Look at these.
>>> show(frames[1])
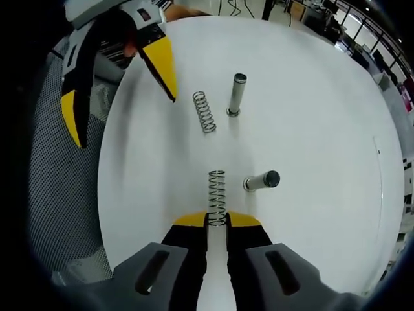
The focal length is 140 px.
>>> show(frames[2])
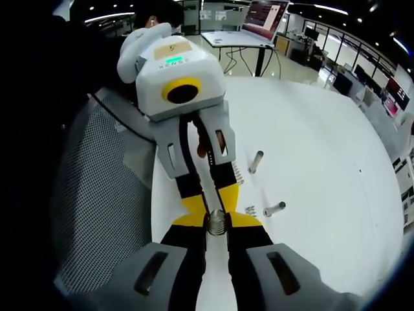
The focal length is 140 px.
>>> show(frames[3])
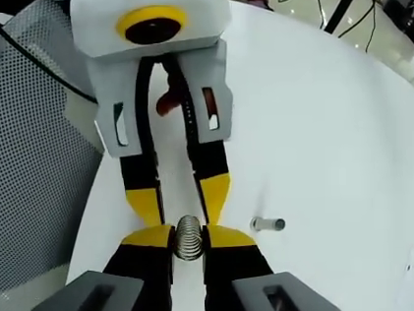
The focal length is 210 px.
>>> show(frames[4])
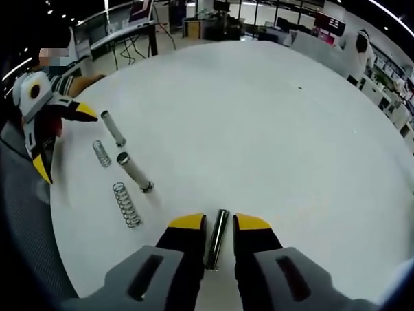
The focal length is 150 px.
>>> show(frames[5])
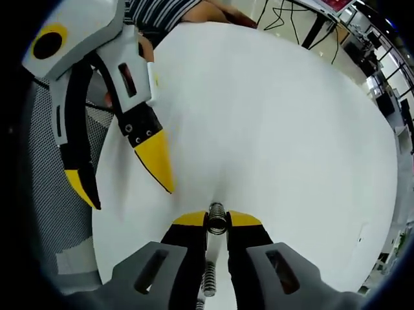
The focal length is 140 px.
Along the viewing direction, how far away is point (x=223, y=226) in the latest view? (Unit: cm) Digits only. 9.8
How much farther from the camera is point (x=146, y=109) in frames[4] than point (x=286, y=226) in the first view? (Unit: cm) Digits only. 11.5
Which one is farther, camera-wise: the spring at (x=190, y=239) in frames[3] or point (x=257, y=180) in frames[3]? point (x=257, y=180) in frames[3]
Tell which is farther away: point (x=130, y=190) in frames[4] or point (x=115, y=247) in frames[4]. point (x=130, y=190) in frames[4]
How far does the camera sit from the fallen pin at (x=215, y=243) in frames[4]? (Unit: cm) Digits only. 11.2
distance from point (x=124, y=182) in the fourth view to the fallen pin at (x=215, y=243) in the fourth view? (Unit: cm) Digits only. 12.4
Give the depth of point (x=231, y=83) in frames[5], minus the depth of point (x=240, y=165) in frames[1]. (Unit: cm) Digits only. 4.1
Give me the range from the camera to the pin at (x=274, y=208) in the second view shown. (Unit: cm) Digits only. 17.4
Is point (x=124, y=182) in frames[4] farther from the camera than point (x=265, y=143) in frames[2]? No
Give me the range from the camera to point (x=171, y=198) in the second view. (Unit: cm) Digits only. 22.7
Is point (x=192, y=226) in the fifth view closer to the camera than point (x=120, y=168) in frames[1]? Yes
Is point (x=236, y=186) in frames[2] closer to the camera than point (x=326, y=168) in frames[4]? Yes
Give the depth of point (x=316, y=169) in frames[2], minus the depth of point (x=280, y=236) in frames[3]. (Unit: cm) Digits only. 3.4
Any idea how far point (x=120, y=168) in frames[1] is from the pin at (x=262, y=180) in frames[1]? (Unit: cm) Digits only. 16.0
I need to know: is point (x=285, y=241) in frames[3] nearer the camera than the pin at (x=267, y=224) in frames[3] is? No
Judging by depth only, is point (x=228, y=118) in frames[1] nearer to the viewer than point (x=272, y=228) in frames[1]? No
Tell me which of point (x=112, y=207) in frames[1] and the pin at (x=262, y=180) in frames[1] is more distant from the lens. point (x=112, y=207) in frames[1]
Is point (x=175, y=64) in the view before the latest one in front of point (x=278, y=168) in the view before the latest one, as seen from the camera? No
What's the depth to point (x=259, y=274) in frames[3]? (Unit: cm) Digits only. 6.7
